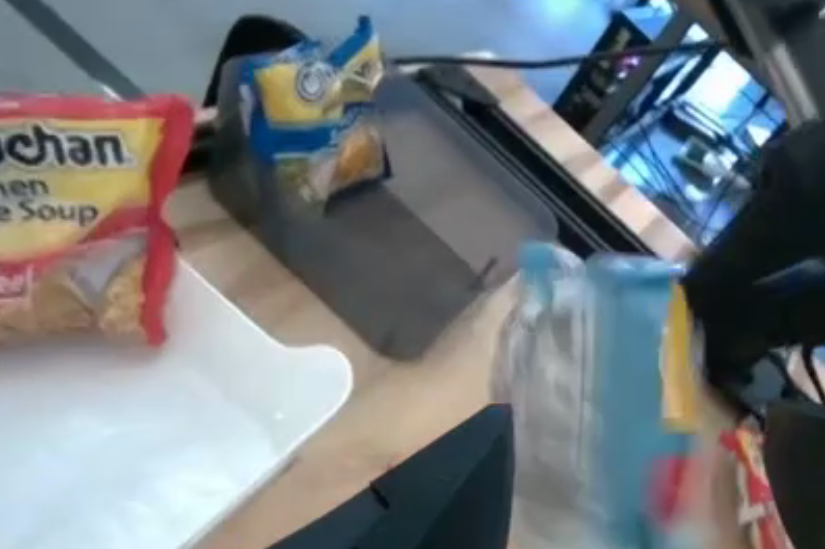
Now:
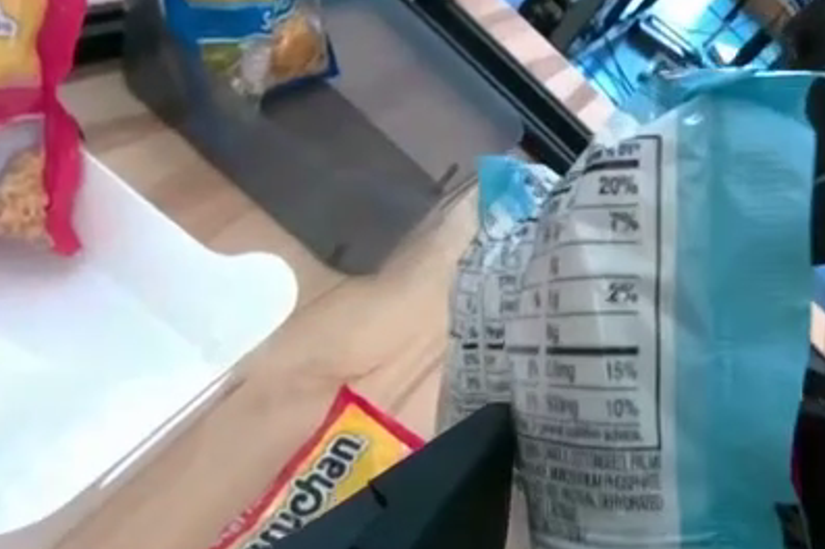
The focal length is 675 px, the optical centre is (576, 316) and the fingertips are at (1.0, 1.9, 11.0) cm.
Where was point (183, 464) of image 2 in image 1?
[244, 538]
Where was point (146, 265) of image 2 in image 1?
[221, 354]
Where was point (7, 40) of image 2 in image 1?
[128, 171]
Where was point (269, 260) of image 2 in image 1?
[329, 353]
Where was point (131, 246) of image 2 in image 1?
[210, 337]
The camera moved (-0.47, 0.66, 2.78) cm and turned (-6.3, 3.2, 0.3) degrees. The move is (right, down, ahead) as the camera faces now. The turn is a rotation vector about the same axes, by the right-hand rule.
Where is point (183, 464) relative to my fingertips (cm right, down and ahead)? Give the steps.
In image 1: (244, 538)
Lens distortion: small
With the camera's turn undone = (244, 538) rotated by (6.3, -3.2, -0.3) degrees = (208, 465)
Parallax in x = 208 − 183 = 25 px
Pixels from centre = 208 − 576 = -368 px
Depth = (focal length × move right − pixels from centre × move ahead) / parallax = (675 × (-0.47) − (-368) × 2.78) / 25 = (-317.25 − (-1023.04)) / 25 = 705.79 / 25 = 28.2 cm
Right of the camera ≈ -16.6 cm
Down from the camera ≈ 6.3 cm
Offset = (right, down, depth) − fingertips = (-16.6, 6.3, 28.2) − (1.0, 1.9, 11.0) = (-17.6, 4.4, 17.2) cm
Is that point where the fingertips would close? no
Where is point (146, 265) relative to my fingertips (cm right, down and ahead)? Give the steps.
In image 1: (221, 354)
Lens distortion: small, but the shift is too small to rely on once the turn is undone
Estimated depth ≈ 28.6 cm
Right of the camera ≈ -18.4 cm
Down from the camera ≈ -2.2 cm
Offset = (right, down, depth) − fingertips = (-18.4, -2.2, 28.6) − (1.0, 1.9, 11.0) = (-19.4, -4.1, 17.6) cm
Is that point where the fingertips would close? no
